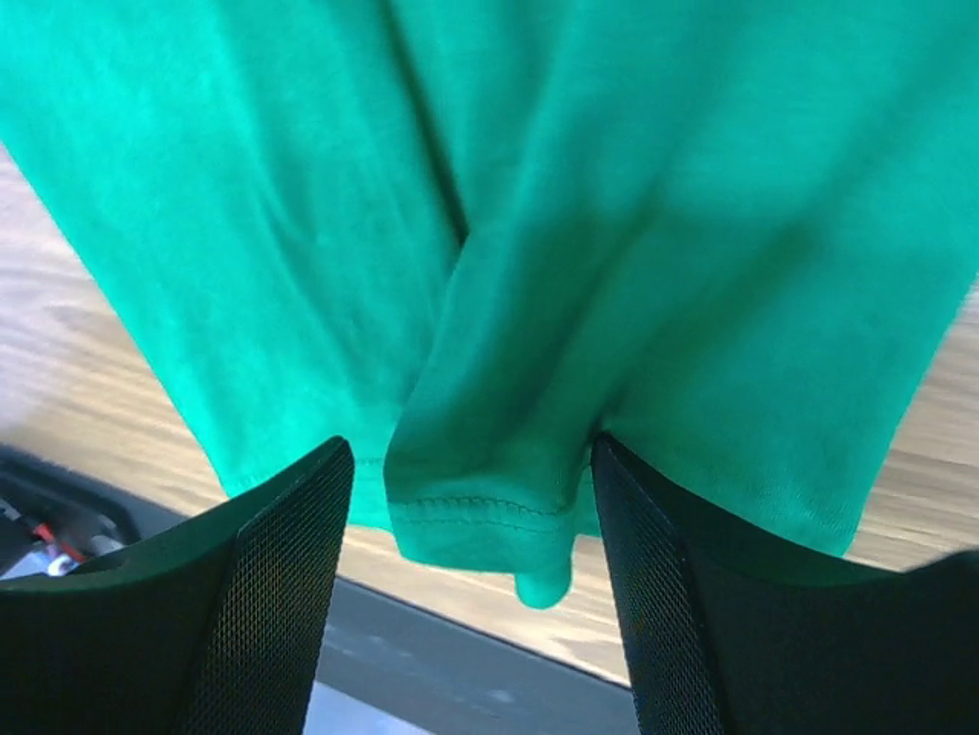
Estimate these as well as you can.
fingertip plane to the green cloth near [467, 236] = 2.5 centimeters
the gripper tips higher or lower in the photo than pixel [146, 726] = higher
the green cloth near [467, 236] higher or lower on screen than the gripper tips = higher
